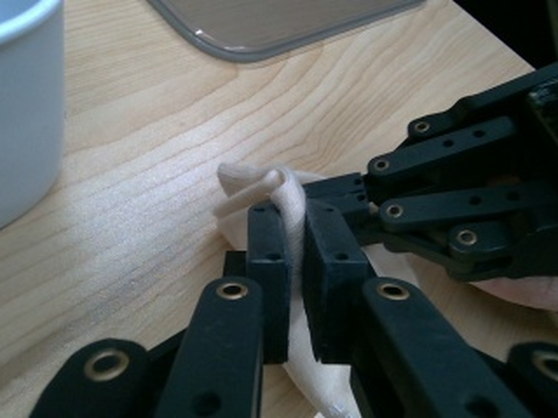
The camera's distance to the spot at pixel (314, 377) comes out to 9.3 cm.
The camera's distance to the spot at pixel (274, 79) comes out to 22.5 cm.
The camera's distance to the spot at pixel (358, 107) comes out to 24.5 cm.
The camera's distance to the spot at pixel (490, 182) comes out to 14.2 cm.
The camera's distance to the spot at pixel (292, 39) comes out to 25.2 cm.
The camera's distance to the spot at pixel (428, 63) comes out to 31.9 cm.
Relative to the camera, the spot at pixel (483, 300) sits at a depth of 20.2 cm.
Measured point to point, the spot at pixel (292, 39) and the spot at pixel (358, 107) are 6.4 cm apart.
